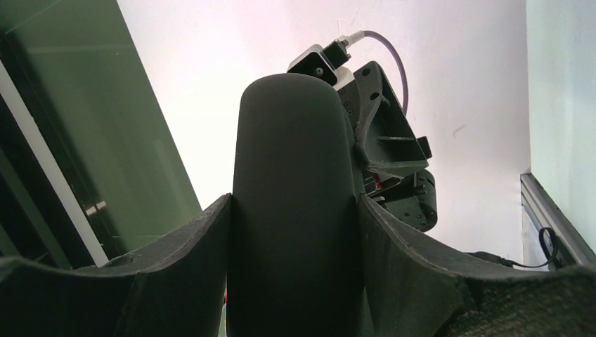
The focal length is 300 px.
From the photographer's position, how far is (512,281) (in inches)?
1.70

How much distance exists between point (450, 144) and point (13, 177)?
80.08 inches

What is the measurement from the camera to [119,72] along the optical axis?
1.28 m

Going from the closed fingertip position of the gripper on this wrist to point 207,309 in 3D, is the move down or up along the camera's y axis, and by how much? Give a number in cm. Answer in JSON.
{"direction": "down", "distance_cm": 3.1}

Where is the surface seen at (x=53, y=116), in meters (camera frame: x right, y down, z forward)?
(-1.261, -0.268, 1.531)

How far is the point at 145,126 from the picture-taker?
4.491 ft

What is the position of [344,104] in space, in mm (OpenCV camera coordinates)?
(40, -59, 279)

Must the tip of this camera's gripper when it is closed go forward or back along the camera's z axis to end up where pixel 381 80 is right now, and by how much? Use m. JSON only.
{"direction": "forward", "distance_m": 0.090}

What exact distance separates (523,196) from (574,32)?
0.42m

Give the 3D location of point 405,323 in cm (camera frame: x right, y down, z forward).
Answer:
(3.0, 4.4, 8.6)

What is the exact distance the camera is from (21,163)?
155.7 cm

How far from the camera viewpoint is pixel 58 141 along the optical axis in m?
1.60

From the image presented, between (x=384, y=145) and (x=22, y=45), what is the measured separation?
6.187 feet

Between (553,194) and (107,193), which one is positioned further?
(107,193)

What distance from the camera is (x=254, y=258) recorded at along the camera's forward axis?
0.13 meters

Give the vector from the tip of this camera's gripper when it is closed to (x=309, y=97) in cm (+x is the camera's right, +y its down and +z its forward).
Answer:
(0.6, -5.2, 0.1)

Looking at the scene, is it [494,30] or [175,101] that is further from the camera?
[175,101]

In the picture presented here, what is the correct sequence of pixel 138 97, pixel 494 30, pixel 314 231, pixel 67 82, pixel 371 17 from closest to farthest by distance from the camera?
pixel 314 231 → pixel 494 30 → pixel 371 17 → pixel 138 97 → pixel 67 82

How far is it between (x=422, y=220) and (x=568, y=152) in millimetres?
246

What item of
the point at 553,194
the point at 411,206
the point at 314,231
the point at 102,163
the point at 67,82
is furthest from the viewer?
the point at 102,163

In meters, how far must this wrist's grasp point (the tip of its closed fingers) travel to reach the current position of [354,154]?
0.05

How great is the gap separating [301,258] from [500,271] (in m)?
0.08

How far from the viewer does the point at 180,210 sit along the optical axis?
1526mm

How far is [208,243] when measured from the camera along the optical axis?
0.10 metres

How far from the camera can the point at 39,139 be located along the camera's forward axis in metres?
1.53

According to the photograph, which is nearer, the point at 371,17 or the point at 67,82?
the point at 371,17

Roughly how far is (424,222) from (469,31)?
1.494ft
